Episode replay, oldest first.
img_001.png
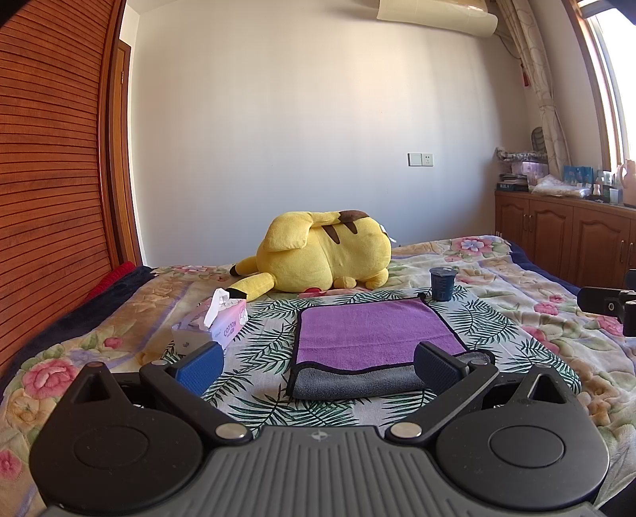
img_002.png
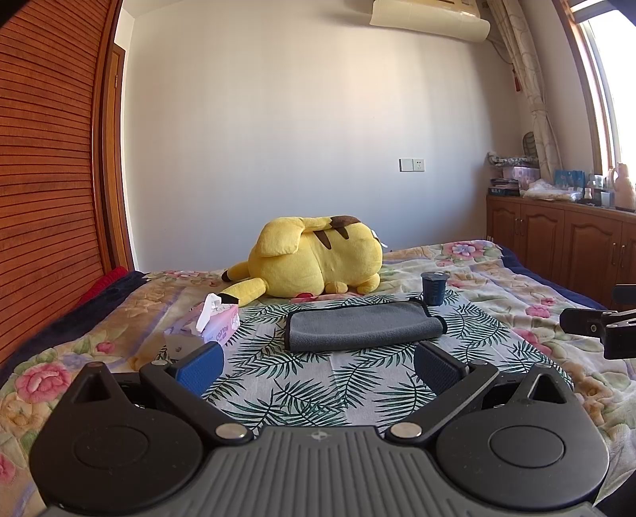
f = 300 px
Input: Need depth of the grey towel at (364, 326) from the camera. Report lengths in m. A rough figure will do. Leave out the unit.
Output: 0.55
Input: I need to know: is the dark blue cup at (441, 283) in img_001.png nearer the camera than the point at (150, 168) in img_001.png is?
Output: yes
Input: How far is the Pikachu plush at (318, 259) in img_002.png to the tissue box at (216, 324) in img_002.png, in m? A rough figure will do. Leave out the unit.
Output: 0.38
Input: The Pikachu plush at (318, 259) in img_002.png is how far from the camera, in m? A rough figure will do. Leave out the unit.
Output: 0.81
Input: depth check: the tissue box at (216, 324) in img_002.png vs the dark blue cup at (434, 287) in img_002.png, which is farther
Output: dark blue cup
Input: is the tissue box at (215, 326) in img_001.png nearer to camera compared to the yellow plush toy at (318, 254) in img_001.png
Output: yes
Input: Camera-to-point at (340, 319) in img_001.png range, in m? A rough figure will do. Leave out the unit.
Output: 0.58
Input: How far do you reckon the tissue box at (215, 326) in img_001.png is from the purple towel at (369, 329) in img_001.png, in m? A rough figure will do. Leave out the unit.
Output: 0.27
